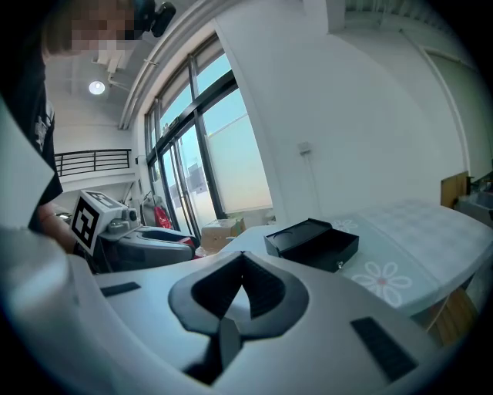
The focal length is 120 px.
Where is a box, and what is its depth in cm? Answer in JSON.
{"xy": [216, 232], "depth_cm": 121.6}
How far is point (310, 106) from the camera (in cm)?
70.8
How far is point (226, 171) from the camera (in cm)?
157.3
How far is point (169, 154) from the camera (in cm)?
207.5
